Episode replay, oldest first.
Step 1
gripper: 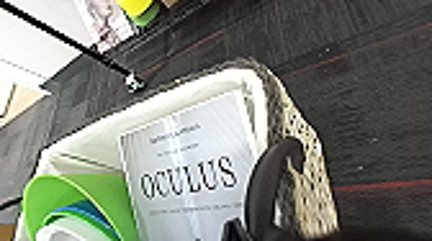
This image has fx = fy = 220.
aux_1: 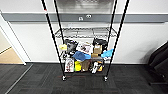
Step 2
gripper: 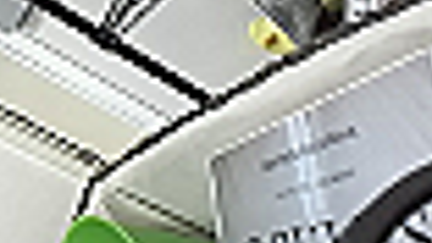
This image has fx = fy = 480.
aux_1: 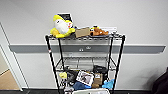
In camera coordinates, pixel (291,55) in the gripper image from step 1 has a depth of 0.67 metres.
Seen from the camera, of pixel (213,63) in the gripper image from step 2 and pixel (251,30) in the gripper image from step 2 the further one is pixel (213,63) in the gripper image from step 2.
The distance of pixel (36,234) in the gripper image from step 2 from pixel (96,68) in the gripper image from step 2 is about 1.61 metres.
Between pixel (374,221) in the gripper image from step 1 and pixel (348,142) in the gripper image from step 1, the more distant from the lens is pixel (348,142) in the gripper image from step 1.
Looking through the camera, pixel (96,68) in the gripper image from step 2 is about 1.75 metres away.
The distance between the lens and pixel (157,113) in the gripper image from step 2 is 1.91 metres.
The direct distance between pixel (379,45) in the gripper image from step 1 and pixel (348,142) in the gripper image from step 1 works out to 0.25 metres.
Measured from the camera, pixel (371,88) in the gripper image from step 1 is 0.52 metres away.
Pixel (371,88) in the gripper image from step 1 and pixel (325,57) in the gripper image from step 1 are 0.14 metres apart.
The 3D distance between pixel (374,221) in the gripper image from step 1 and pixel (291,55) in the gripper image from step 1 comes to 0.46 metres.
